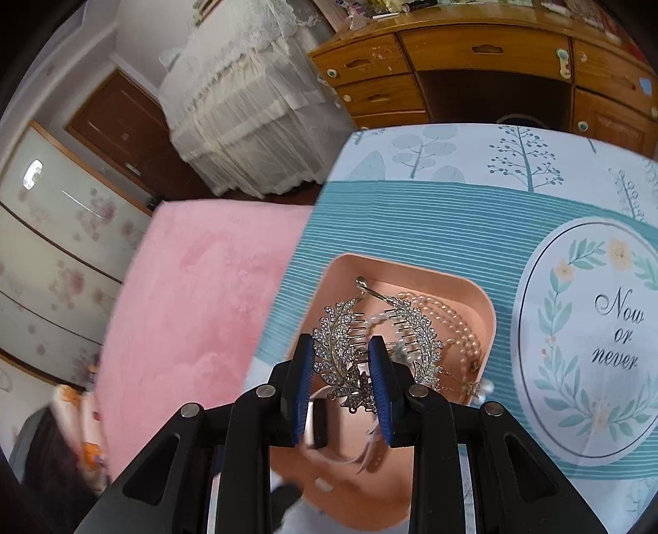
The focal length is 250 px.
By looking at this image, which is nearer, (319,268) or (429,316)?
(429,316)

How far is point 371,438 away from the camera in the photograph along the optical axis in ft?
0.502

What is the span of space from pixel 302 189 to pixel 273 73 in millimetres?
758

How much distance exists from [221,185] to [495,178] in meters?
2.026

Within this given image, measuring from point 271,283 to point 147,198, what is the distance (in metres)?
2.780

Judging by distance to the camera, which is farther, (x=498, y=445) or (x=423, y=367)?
(x=423, y=367)

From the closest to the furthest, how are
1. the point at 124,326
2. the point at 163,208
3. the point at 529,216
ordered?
1. the point at 529,216
2. the point at 124,326
3. the point at 163,208

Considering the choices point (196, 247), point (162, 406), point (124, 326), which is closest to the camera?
point (162, 406)

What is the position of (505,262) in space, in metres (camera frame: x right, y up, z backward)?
(0.133, 0.016, -0.171)

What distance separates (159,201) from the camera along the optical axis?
2.084m

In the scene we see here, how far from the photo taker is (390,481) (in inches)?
5.64

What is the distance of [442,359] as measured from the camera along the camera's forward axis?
16.6cm

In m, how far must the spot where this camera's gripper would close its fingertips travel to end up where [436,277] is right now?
0.077

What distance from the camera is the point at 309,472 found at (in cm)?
15.4

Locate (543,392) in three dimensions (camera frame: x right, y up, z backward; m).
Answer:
(0.143, -0.077, -0.120)

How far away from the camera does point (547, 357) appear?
12.9 centimetres

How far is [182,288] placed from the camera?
2.175 feet

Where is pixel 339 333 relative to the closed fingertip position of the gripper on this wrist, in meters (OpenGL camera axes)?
(-0.001, 0.009, -0.005)

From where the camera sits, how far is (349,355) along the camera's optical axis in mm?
127

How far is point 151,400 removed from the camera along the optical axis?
553 mm

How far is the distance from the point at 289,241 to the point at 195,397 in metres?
0.413

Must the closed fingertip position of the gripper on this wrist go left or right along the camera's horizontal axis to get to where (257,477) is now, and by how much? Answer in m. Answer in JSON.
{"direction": "left", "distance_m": 0.021}

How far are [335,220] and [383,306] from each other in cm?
12.0

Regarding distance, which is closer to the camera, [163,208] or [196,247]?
[196,247]

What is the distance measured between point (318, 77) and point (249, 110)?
339 mm

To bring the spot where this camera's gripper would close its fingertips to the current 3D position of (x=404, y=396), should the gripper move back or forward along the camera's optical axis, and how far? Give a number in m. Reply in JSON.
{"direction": "back", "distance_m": 0.052}

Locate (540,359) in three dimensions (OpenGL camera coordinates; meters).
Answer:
(0.143, -0.055, -0.131)
